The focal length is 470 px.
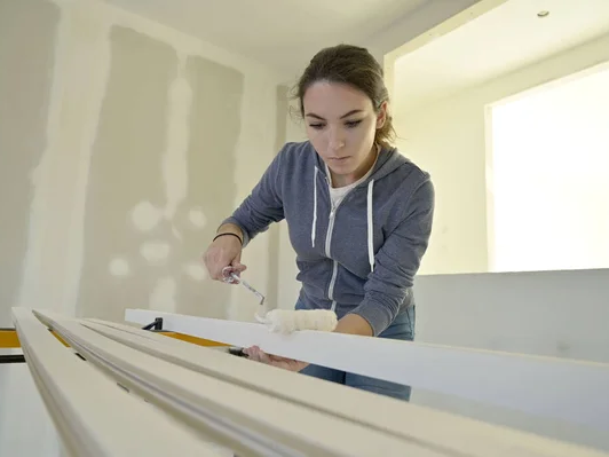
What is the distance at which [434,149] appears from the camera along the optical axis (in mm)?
3243

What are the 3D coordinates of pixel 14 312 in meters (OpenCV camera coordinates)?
(-0.81, 0.23, 1.31)

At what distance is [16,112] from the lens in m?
2.32

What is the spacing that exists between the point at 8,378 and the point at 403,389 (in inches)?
37.0

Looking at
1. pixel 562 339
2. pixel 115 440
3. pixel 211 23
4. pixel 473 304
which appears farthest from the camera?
pixel 211 23

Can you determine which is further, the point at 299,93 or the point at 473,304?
the point at 473,304

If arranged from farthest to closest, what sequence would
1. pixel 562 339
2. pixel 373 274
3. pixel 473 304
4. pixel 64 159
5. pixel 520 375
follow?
pixel 64 159, pixel 473 304, pixel 562 339, pixel 373 274, pixel 520 375

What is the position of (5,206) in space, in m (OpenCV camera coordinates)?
(-1.41, -0.10, 2.21)

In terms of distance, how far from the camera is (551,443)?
24 cm

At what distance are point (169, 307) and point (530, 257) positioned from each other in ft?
8.19

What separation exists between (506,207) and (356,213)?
259cm

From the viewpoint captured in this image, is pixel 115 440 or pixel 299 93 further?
pixel 299 93

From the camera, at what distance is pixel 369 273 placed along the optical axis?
43.3 inches

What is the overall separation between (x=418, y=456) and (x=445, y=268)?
118 inches

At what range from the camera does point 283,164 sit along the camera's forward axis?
123cm

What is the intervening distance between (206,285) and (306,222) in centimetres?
180

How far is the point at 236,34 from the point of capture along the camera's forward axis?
9.73ft

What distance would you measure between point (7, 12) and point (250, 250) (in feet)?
5.99

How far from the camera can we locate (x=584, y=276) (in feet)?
5.42

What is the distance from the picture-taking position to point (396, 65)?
9.43ft

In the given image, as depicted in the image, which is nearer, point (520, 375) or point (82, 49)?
point (520, 375)

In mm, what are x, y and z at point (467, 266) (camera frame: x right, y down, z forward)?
(1032, 239, 2951)

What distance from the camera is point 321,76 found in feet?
3.49
